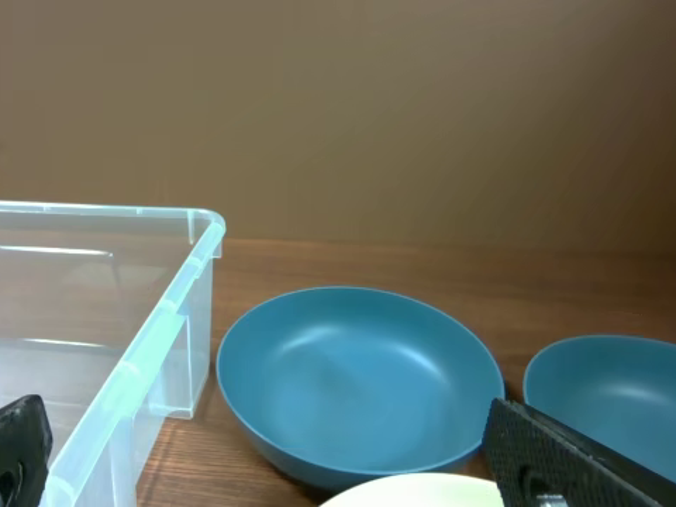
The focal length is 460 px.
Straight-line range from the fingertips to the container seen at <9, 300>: 39.1 cm.
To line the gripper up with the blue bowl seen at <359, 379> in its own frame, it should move 6.5 cm to the right and 18.2 cm down.
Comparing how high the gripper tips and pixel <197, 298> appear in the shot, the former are lower.
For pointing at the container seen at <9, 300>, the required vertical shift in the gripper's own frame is down.
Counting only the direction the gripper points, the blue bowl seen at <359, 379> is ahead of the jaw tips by 22.9 cm.
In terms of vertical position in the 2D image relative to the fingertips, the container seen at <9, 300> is further up.
